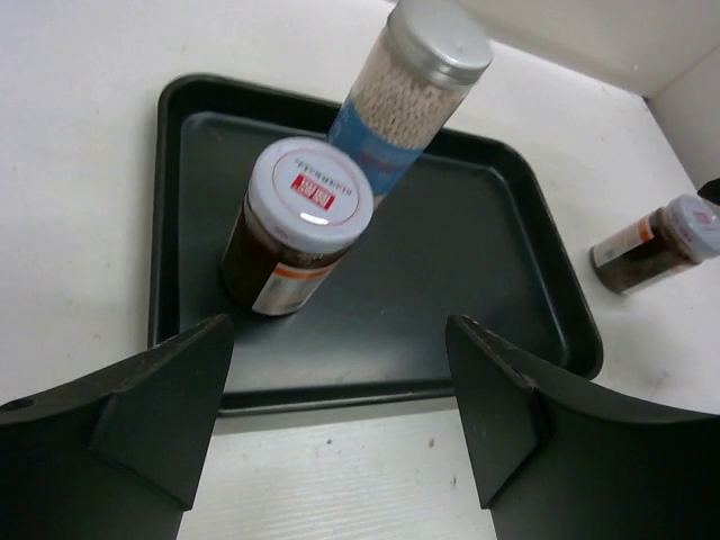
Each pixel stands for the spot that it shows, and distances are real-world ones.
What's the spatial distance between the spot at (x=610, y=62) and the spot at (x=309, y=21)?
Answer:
52cm.
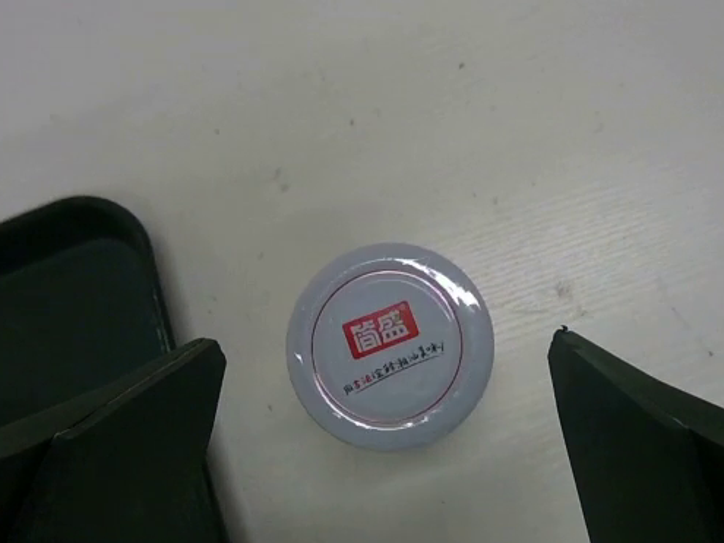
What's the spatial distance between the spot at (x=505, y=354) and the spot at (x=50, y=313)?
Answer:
22cm.
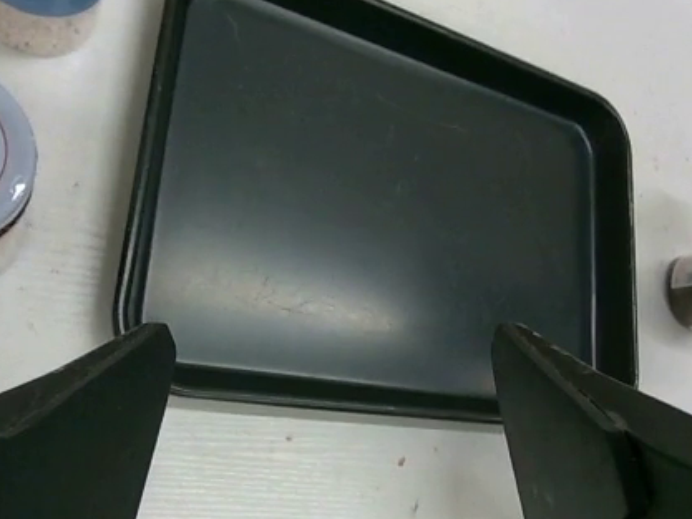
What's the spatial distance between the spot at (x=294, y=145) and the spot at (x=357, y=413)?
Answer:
15cm.
